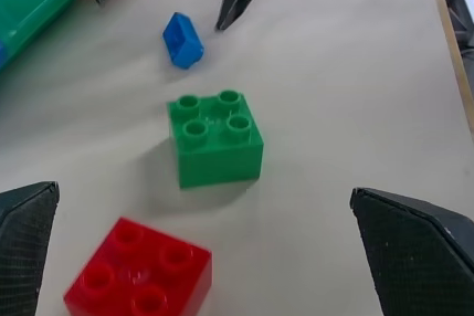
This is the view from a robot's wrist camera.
Picture this frame reflected across its vertical center line. On which side of the red block at (137, 295), left or right, does the green block at (216, 137) land? Left.
If a wiper moved rightward across the whole photo, which would it pass later, the green block at (216, 137) or the red block at (137, 295)? The green block.
When a scanner sweeps this picture from top to bottom, does it reach the red block at (137, 295) later than the green block at (216, 137)? Yes.
